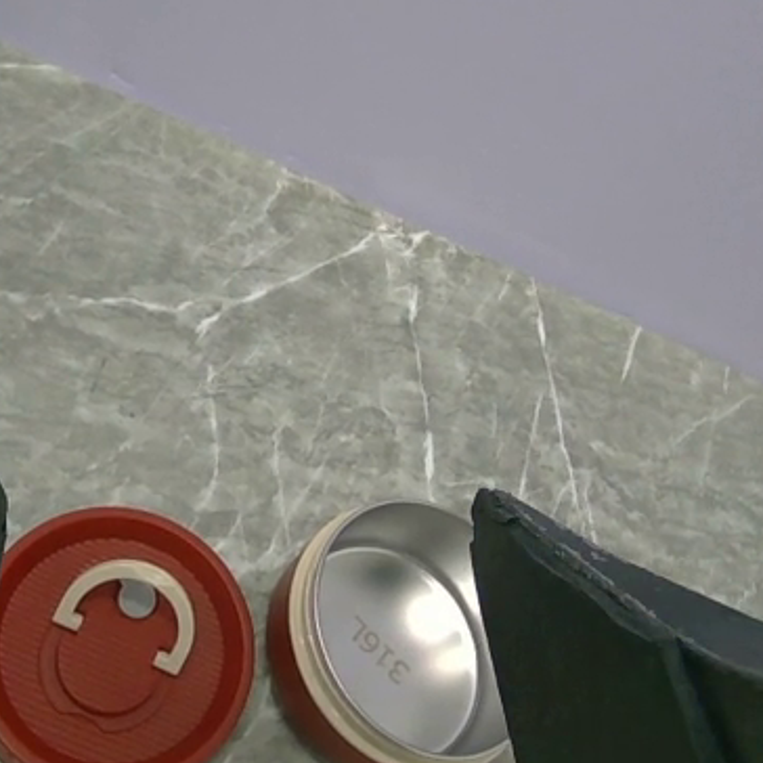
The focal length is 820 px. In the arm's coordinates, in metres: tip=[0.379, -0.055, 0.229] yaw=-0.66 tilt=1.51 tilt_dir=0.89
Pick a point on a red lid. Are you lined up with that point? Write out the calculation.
Red lid: at (110, 692)
Where the gripper would land if it went straight down: (43, 748)
Offset right in the image ≈ 0.021 m
Offset up in the image ≈ 0.022 m
Image right, in the arm's axes = (cos(yaw), sin(yaw)) = (cos(-0.66), sin(-0.66)) = (0.790, -0.613)
Image up, in the arm's axes = (-sin(yaw), cos(yaw)) = (0.613, 0.790)
Move = offset right × image right + offset up × image up = 0.021 × (0.790, -0.613) + 0.022 × (0.613, 0.790) = (0.030, 0.005) m
Target = tip + move = (0.379, -0.055) + (0.030, 0.005) = (0.409, -0.050) m
Distance to move = √(0.030² + 0.005²) = 0.030 m
Lined up (within 0.02 m)? 0.030 ≥ 0.02, so no
